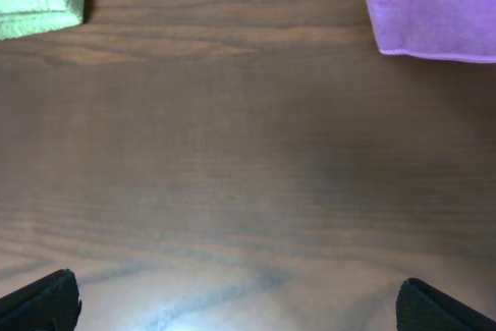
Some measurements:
[INFO] depth of the purple cloth at pixel 471,31: 23cm
[INFO] the purple cloth at pixel 471,31 lateral position vs fingertips: 16cm right
